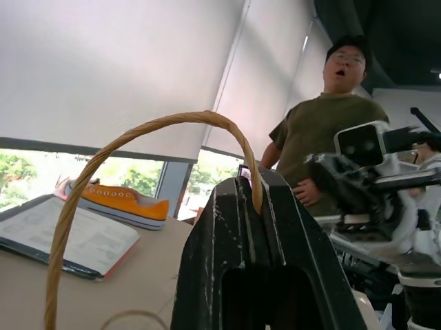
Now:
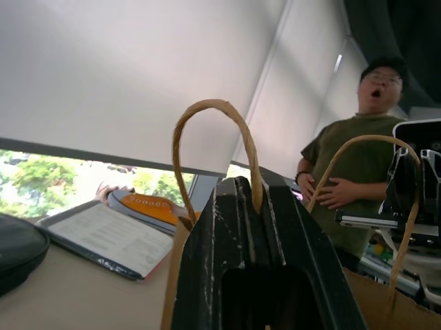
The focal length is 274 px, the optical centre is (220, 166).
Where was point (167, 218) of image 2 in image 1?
[131, 208]
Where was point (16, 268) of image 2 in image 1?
out of view
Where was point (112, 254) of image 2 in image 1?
[66, 252]
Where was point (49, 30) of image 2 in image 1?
out of view
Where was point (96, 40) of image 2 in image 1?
[39, 15]
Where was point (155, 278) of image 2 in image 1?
[116, 275]
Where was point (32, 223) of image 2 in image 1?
out of view
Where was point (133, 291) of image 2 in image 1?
[90, 292]
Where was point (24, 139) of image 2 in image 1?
out of view
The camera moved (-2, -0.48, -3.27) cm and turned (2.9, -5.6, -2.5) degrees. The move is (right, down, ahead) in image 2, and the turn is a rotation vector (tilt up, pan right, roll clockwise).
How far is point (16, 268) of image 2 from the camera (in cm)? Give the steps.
Match in image 1: out of view, so can't triangulate
Depth by eye ~ 36.8 cm
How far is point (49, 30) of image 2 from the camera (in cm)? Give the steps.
Match in image 1: out of view, so can't triangulate
Depth by eye ~ 70.9 cm
